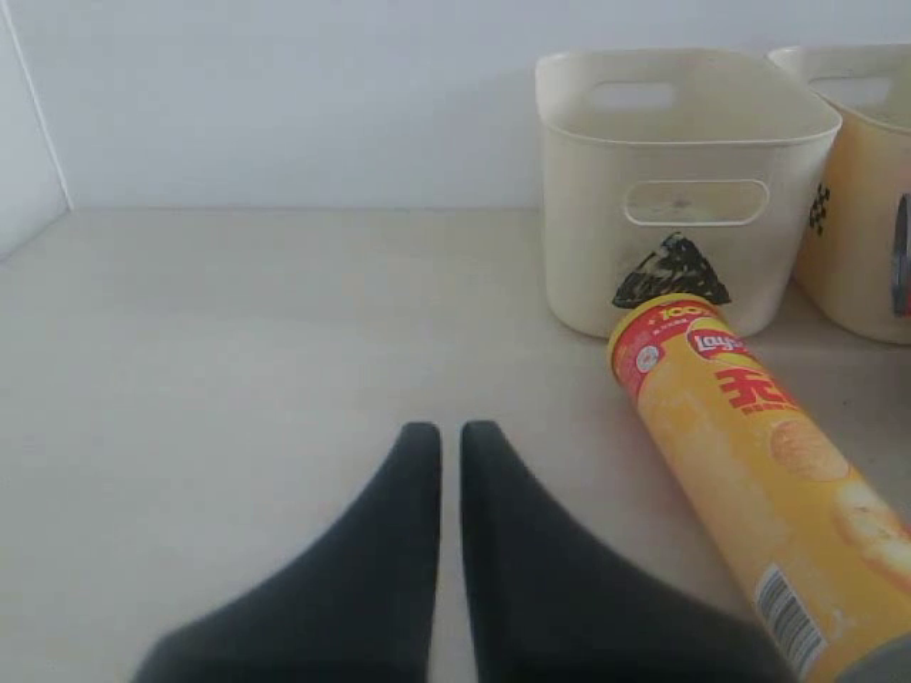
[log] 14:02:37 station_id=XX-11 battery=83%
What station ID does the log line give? XX-11
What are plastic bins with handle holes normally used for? They are used for storing and carrying things.
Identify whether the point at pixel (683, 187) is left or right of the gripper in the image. The point at pixel (683, 187)? right.
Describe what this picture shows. A gripper's dark fingers point over a pale surface, with an orange Lay's tube lying on the right in front of two cream-coloured bins.
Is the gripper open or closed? The gripper is almost closed, with a narrow gap between its fingers.
